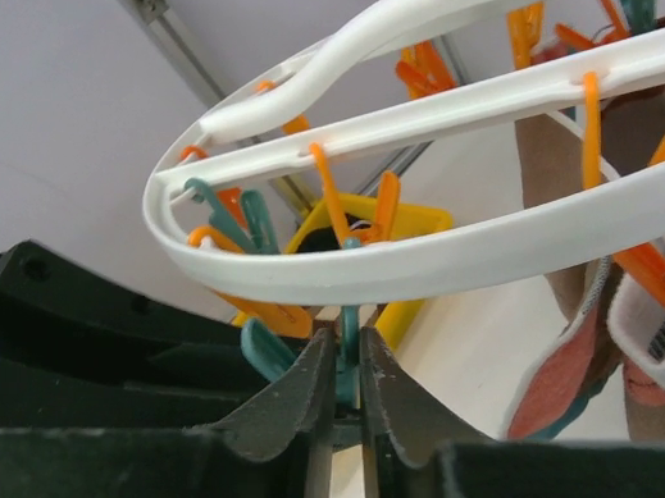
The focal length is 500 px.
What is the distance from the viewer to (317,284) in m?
0.138

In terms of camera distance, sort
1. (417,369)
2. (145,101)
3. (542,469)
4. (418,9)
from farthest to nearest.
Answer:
(145,101), (417,369), (418,9), (542,469)

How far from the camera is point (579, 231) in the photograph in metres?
0.105

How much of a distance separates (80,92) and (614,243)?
66.4cm

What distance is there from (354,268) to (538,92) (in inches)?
3.46

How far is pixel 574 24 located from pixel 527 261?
633 millimetres

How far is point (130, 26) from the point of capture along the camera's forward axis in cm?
63.0

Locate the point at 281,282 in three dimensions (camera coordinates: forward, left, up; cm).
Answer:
(14.5, 1.5, -1.0)

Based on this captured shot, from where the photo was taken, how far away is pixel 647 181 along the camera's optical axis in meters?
0.099

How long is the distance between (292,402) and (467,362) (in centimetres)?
51.3

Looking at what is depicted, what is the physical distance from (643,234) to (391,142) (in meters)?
0.109

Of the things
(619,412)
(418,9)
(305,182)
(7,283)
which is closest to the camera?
(7,283)

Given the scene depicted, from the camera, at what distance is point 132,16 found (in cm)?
62.0

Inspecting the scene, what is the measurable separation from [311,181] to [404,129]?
0.628 metres

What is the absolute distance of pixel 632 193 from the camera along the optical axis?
10.0 cm

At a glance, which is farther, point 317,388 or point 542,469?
point 317,388

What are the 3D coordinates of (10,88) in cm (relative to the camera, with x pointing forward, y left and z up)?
(59.1, 36.4, 18.1)

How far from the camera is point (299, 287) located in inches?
5.60

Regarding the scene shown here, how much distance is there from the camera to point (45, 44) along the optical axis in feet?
1.947

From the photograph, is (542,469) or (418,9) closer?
(542,469)

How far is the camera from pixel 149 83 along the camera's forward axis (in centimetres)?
66.3

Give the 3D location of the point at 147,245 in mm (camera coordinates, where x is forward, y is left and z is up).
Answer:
(734, 264, 5)

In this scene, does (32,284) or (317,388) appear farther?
(32,284)
